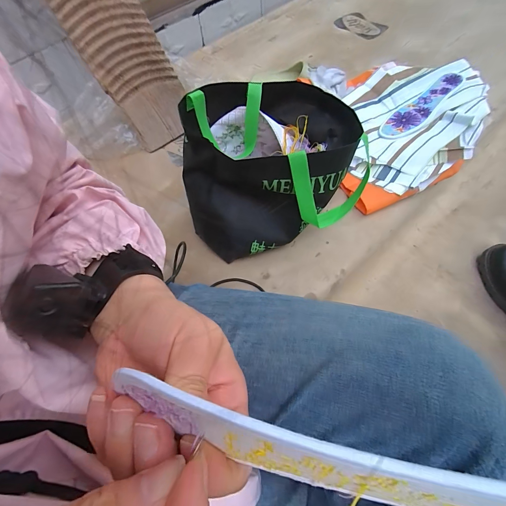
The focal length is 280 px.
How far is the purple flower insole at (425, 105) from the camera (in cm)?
64.0
